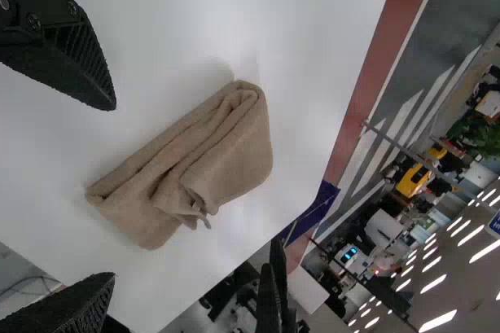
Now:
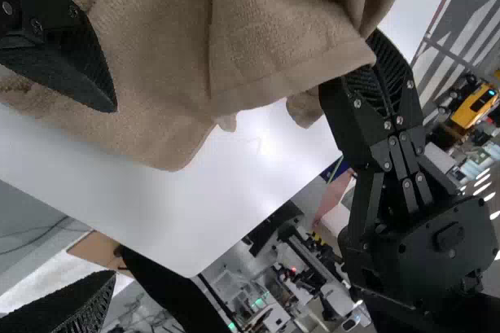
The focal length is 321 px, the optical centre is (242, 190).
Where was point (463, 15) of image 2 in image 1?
[394, 105]
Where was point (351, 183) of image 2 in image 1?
[309, 247]
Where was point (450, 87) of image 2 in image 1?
[393, 161]
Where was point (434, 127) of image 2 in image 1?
[383, 195]
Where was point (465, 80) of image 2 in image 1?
[404, 155]
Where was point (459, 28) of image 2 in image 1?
[393, 115]
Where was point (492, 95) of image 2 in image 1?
[427, 169]
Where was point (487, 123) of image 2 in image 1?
[427, 193]
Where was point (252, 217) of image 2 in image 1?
[204, 283]
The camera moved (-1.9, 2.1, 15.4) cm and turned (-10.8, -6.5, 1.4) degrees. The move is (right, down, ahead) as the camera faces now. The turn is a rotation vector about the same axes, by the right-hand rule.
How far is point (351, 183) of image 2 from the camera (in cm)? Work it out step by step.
Same point in image 1: (309, 247)
Lens distortion: small
With the camera's turn undone = (309, 247) rotated by (10.8, 6.5, -1.4) degrees = (348, 185)
Shift in x = 348 − 351 = -3 px, too small to triangulate
Depth by eye ≈ 623.9 cm
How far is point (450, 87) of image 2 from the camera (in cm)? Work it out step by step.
Same point in image 1: (393, 161)
Lens distortion: small
With the camera's turn undone = (393, 161) rotated by (10.8, 6.5, -1.4) degrees = (446, 89)
Shift in x = 446 − 450 = -4 px, too small to triangulate
Depth by eye ≈ 567.3 cm
